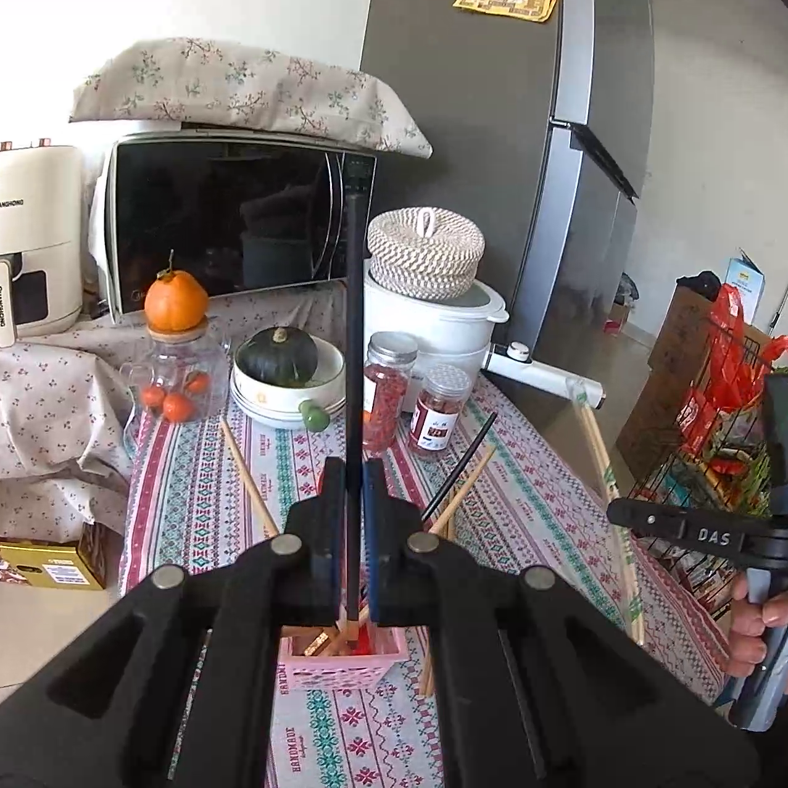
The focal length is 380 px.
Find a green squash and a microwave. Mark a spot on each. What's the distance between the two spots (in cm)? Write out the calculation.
Green squash: pixel (281, 357), depth ≈ 47.4 cm
Microwave: pixel (250, 210), depth ≈ 52.0 cm
Gap across the image ≈ 23.5 cm
Depth gap = 52.0 − 47.4 = 4.6 cm
Straight-line distance = √(gap across the image² + depth gap²) = √(23.5² + 4.6²) = 23.9 cm
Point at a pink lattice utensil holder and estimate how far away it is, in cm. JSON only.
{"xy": [360, 672], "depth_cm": 19.7}
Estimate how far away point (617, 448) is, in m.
1.070
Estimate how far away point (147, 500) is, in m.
0.353
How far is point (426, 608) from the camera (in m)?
0.067
